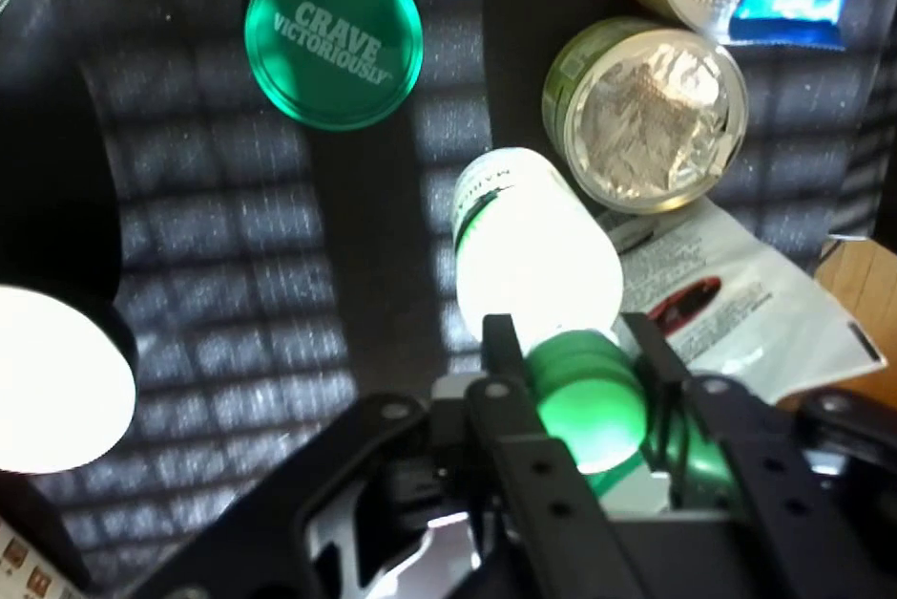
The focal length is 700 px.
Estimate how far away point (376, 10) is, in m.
0.343
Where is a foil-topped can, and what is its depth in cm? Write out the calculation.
Location: (659, 121)
Endpoints: (623, 212), (662, 27)
Size in pixels = sqrt((662 - 623)^2 + (212 - 27)^2) = 189 px
True size: about 8.6 cm
Depth = focal length * true size / size in pixels = 700 * 8.6 / 189 = 31.9 cm
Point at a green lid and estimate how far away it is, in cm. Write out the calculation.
Location: (334, 38)
Endpoints: (243, 35), (422, 35)
Size in pixels = 422 - 243 = 179 px
True size: about 8.8 cm
Depth = focal length * true size / size in pixels = 700 * 8.8 / 179 = 34.4 cm
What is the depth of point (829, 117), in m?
0.392
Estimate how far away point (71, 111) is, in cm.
36.6
